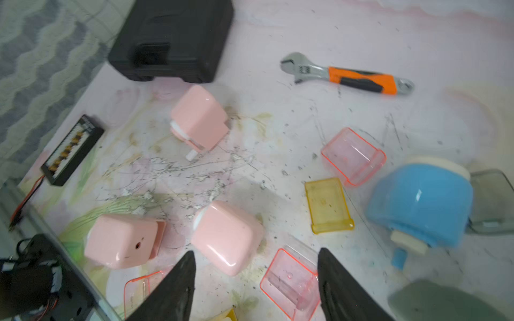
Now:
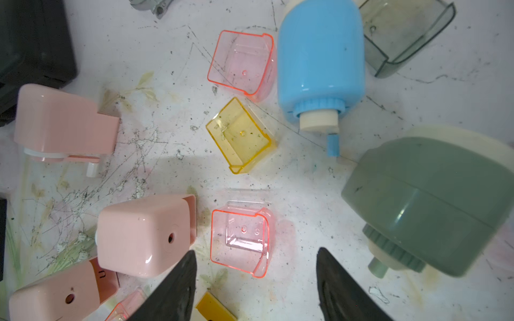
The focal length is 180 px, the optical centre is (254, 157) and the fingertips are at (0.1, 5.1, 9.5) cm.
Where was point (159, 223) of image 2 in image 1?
[252, 241]
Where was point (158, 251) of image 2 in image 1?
[242, 262]
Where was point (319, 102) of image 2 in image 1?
[415, 232]
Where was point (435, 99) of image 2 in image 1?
[496, 276]
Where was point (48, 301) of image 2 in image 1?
[129, 239]
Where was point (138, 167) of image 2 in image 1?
[224, 173]
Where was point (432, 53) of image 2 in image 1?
[506, 239]
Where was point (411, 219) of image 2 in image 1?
out of view
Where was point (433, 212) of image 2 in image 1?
out of view
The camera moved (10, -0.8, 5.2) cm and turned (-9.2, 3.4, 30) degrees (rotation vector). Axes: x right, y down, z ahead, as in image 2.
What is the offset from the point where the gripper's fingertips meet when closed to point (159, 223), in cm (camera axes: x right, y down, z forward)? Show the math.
Same point in image 1: (252, 241)
Lens distortion: small
Without the rotation = (252, 241) rotated by (9.2, -3.4, -30) degrees = (275, 202)
Parallax in x = 275 - 159 = 116 px
Pixels from centre = 275 - 254 = 21 px
Depth = (focal length * move right - pixels from centre * move ahead) / parallax = (180 * 10 - 21 * 5.2) / 116 = (1800 - 109.2) / 116 = 1690.8 / 116 = 14.6 cm
Right of the camera ≈ -7.6 cm
Down from the camera ≈ 5.0 cm
Offset = (right, down, depth) - fingertips = (-7.6, 5.0, 14.6) - (0.1, 5.1, 9.5) = (-7.7, -0.1, 5.1) cm
Between the fingers? no
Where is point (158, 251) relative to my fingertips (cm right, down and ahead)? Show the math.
Same point in image 1: (242, 262)
Lens distortion: small
Without the rotation = (242, 262) rotated by (9.2, -3.4, -30) degrees = (276, 223)
Parallax in x = 276 - 158 = 118 px
Pixels from centre = 276 - 254 = 22 px
Depth = (focal length * move right - pixels from centre * move ahead) / parallax = (180 * 10 - 22 * 5.2) / 118 = (1800 - 114.4) / 118 = 1685.6 / 118 = 14.3 cm
Right of the camera ≈ -7.6 cm
Down from the camera ≈ 7.0 cm
Offset = (right, down, depth) - fingertips = (-7.6, 7.0, 14.3) - (0.1, 5.1, 9.5) = (-7.7, 1.9, 4.8) cm
Between the fingers? no
